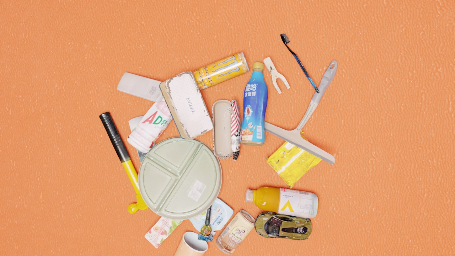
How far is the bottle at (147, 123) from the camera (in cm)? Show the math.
Endpoints: (166, 102), (133, 146)
Physical size ≈ 15.0 cm
Size in the image = √((166 - 133)² + (146 - 102)²) = 55 px
Focal length ≈ 330 px
Distance = focal length · physical size / size in the image = 330 · 15.0 / 55 = 90.0 cm
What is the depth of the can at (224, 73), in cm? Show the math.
Endpoints: (196, 81), (246, 61)
Physical size ≈ 14.5 cm
Size in the image = √((246 - 196)² + (81 - 61)²) = 54 px
Distance = focal length · physical size / size in the image = 330 · 14.5 / 54 = 88.6 cm
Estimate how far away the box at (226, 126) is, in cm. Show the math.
Endpoints: (225, 99), (227, 158)
Physical size ≈ 15.7 cm
Size in the image = √((227 - 225)² + (158 - 99)²) = 59 px
Distance = focal length · physical size / size in the image = 330 · 15.7 / 59 = 87.8 cm
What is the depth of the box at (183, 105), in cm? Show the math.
Endpoints: (174, 76), (200, 135)
Physical size ≈ 17.1 cm
Size in the image = √((200 - 174)² + (135 - 76)²) = 64 px
Distance = focal length · physical size / size in the image = 330 · 17.1 / 64 = 88.2 cm
